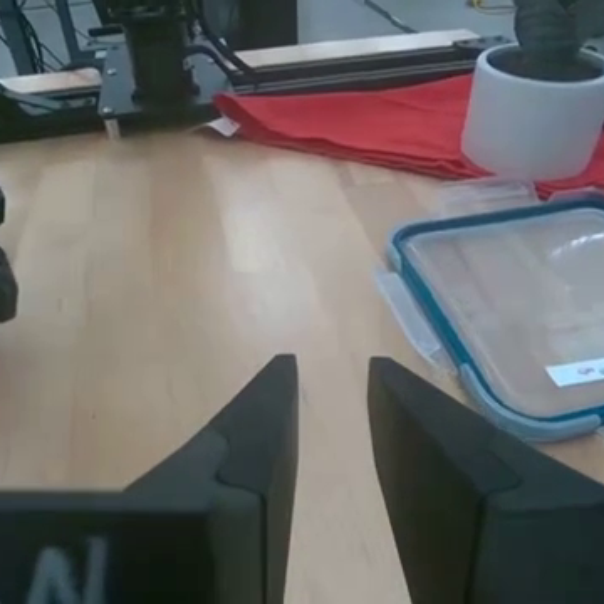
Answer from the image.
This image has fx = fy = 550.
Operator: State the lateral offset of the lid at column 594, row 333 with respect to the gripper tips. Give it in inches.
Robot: right by 6.1 in
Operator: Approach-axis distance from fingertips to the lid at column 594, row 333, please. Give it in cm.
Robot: 16.8 cm
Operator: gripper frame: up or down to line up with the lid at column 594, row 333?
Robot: down
